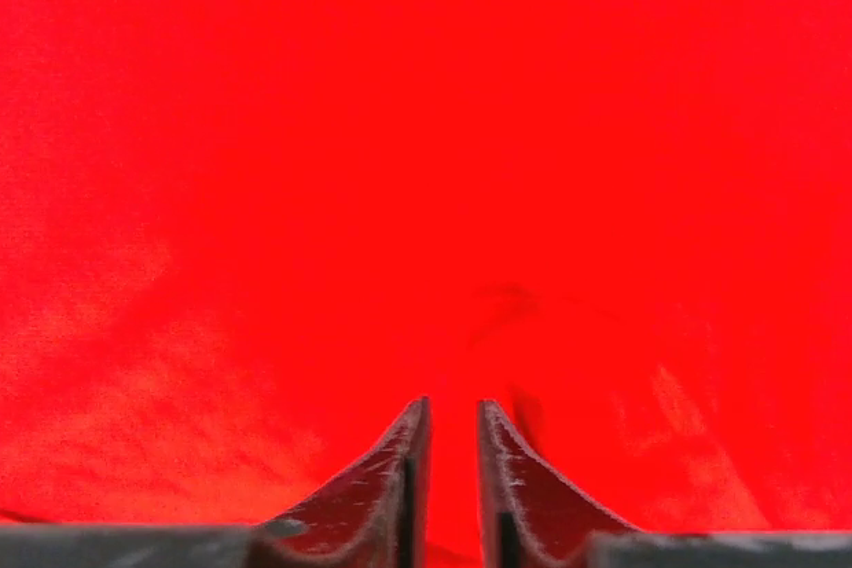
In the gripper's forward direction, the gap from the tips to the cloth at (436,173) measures 2.8 inches.
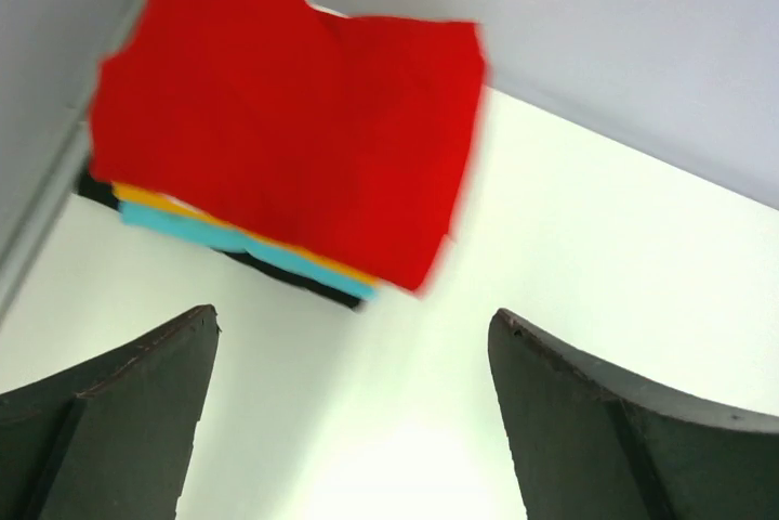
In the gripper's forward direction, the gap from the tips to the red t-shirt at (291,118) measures 8.5 inches.
